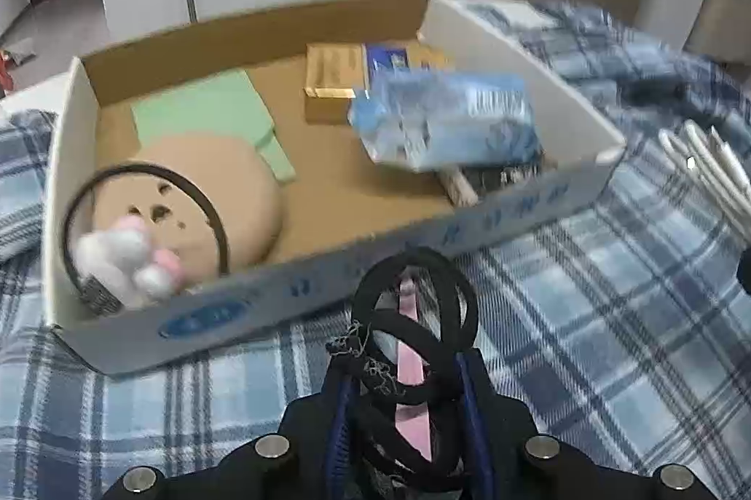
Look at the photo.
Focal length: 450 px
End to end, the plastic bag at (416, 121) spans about 0.075 meters.
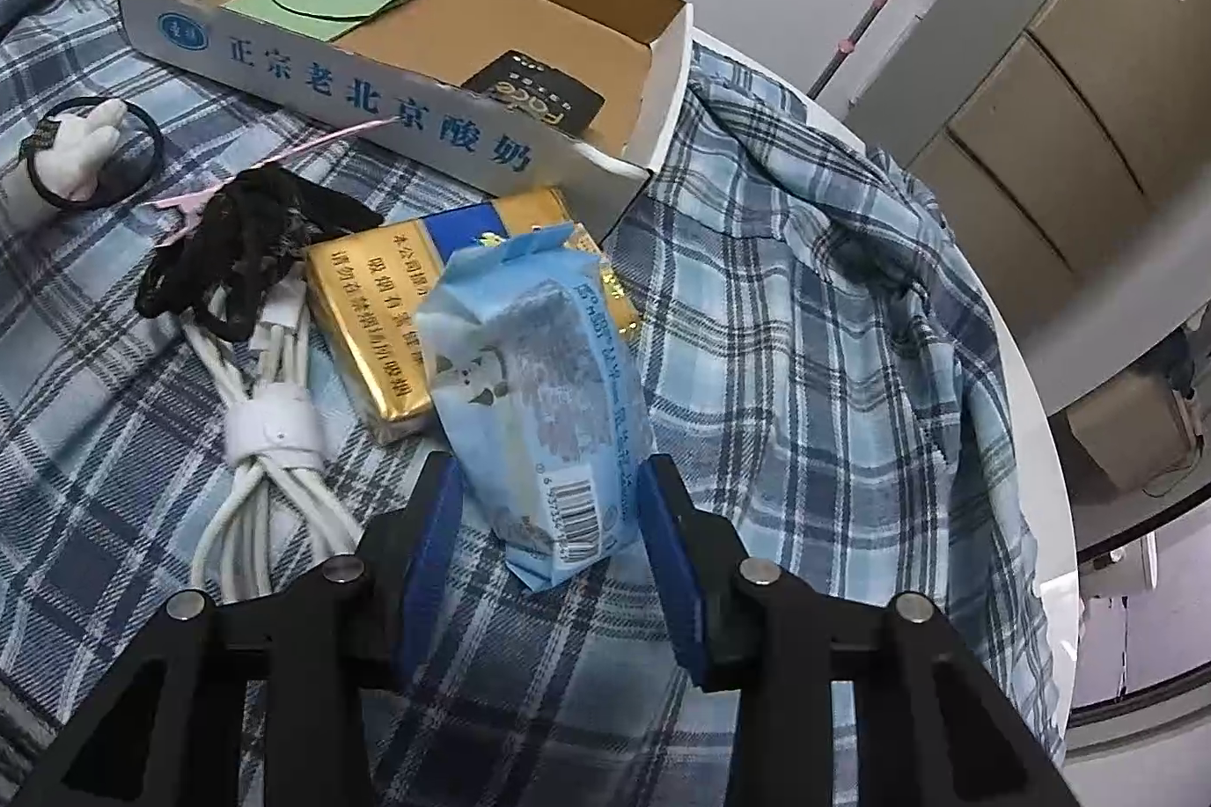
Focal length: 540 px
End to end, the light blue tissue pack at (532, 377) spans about 0.072 meters.
